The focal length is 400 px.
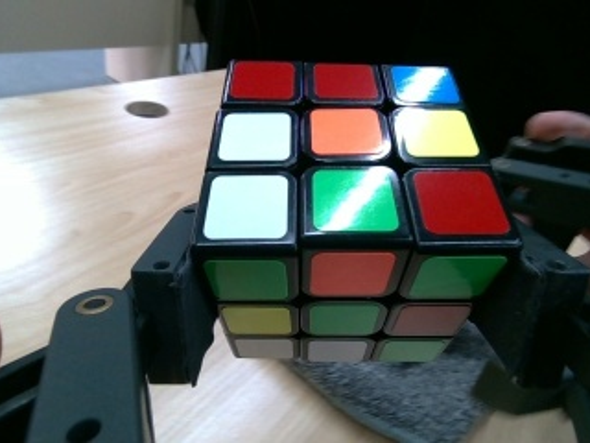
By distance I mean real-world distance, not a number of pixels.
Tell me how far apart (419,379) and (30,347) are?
0.217 metres

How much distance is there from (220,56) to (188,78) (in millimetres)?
942

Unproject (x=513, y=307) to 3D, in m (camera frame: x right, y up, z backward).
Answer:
(0.041, -0.016, -0.074)

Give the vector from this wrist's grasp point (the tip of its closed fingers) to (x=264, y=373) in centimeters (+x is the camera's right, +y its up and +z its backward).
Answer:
(-2.8, -8.0, -11.7)

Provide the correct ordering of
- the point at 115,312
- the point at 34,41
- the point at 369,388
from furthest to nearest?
the point at 34,41
the point at 369,388
the point at 115,312

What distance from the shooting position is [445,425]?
0.710ft

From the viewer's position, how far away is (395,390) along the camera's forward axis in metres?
0.221

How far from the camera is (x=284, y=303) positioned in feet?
0.287

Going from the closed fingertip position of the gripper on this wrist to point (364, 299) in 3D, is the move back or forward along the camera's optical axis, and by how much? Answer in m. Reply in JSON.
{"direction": "back", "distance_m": 0.027}

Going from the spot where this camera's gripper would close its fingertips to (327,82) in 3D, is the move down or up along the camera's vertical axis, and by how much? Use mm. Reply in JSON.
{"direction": "up", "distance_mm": 43}

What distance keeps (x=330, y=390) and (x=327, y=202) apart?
0.171 metres

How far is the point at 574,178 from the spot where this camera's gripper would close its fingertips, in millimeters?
109

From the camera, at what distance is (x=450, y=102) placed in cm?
9.7

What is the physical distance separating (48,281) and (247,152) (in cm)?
22.4

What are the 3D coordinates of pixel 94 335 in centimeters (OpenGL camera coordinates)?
(-3.1, -1.8, -6.2)

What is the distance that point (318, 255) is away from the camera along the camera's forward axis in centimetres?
7.5

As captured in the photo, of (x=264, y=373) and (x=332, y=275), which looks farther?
(x=264, y=373)

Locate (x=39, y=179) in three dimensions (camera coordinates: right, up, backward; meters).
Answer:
(-0.210, 0.034, -0.328)

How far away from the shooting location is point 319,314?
9.1cm

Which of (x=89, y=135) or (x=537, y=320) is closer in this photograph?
(x=537, y=320)

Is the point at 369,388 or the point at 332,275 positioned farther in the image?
the point at 369,388

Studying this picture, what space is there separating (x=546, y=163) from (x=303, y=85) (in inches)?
4.96

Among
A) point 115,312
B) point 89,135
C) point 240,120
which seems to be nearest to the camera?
point 115,312

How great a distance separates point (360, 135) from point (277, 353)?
6.0 cm

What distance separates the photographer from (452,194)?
0.257 feet

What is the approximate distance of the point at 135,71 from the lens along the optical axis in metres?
1.799

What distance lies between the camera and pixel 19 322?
224 mm
